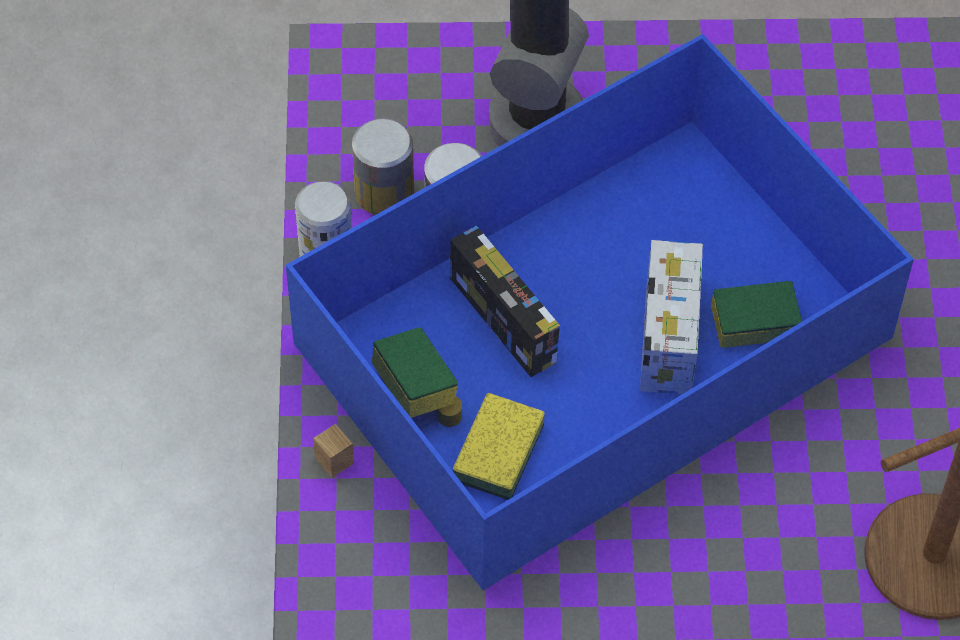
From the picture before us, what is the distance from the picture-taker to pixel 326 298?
3054 millimetres

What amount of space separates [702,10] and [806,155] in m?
1.27

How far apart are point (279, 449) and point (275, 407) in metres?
0.85

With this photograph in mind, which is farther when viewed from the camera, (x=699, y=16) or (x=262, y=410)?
(x=699, y=16)

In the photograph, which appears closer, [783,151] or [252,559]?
[783,151]

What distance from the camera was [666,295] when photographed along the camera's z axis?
3.02 meters

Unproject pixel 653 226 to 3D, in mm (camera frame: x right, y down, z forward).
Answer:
(214, -116, 3189)

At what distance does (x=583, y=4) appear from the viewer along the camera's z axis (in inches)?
168.74

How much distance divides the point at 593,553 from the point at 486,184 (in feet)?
1.53

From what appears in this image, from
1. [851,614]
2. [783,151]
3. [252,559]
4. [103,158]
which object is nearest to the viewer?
[851,614]

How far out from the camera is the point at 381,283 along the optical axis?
310.6 cm

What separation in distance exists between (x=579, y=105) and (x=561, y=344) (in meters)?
0.29

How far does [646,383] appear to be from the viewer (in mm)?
3045

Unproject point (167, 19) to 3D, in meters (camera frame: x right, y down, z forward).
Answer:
(-0.516, -0.496, 4.263)

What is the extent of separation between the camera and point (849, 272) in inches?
122.35

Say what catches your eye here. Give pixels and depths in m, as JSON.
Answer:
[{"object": "block", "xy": [333, 450], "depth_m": 2.965}, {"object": "sponge", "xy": [499, 446], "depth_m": 2.986}]

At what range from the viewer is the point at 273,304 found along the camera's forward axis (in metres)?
3.96

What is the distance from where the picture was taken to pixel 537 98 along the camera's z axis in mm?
3143
